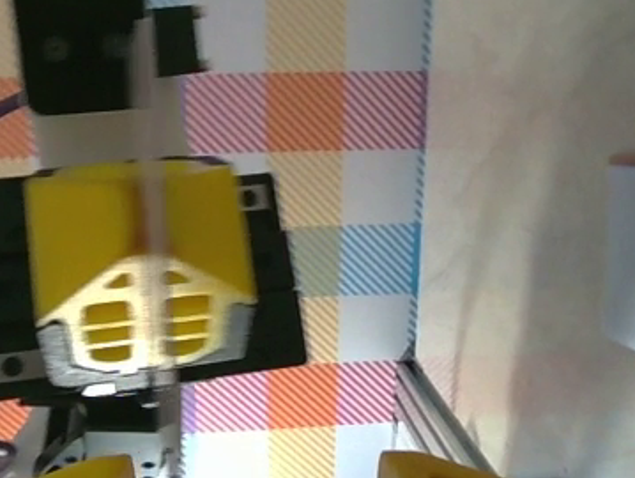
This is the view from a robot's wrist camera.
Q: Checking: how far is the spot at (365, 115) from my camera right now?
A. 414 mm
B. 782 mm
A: B. 782 mm
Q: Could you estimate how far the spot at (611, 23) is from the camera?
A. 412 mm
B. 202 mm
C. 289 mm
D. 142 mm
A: A. 412 mm
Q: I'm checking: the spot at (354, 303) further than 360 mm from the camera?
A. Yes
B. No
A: A. Yes
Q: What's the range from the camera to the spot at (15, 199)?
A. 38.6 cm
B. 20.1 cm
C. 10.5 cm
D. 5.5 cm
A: B. 20.1 cm
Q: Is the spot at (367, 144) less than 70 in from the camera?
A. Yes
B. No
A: A. Yes
